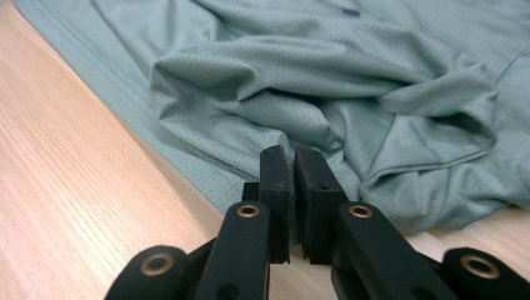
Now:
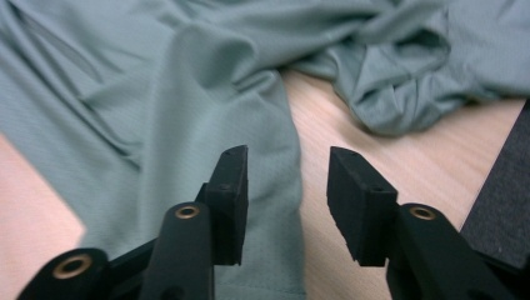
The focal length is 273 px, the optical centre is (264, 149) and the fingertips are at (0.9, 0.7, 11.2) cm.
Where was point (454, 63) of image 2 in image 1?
[499, 158]
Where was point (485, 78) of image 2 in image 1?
out of view
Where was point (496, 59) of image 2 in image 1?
out of view
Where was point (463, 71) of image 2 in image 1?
[510, 172]
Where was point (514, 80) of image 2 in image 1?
out of view
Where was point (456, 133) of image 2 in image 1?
[494, 238]
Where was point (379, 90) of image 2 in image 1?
[400, 175]
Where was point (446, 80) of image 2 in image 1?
[487, 177]
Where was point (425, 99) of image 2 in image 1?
[457, 197]
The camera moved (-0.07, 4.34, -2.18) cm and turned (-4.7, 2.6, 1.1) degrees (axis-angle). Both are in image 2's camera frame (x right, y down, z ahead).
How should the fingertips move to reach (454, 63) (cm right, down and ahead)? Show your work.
Match in image 1: (499, 158)
Lens distortion: small
With the camera's turn undone = (499, 158) rotated by (4.7, -2.6, -1.1) degrees = (478, 131)
Shift in y = 131 - 63 = 68 px
Pixels from centre = 131 - 149 = -18 px
Depth = (focal length * move down - pixels from centre * move ahead) / shift = (273 * 4.34 - (-18) * (-2.18)) / 68 = (1184.82 - 39.24) / 68 = 1145.58 / 68 = 16.8 cm
Right of the camera ≈ 11.8 cm
Down from the camera ≈ -5.4 cm
From the fingertips = (right, down, depth) - fingertips = (11.8, -5.4, 16.8) - (0.9, 0.7, 11.2) = (10.9, -6.1, 5.6) cm
If I closed now, would that point be between the fingertips? no
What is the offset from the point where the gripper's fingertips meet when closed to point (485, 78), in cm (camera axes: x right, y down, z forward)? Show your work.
Match in image 1: out of view, so can't triangulate
Estimated depth ≈ 16.4 cm
Right of the camera ≈ 13.5 cm
Down from the camera ≈ -4.4 cm
From the fingertips = (right, down, depth) - fingertips = (13.5, -4.4, 16.4) - (0.9, 0.7, 11.2) = (12.6, -5.1, 5.2) cm
If I closed now, would that point be between the fingertips? no
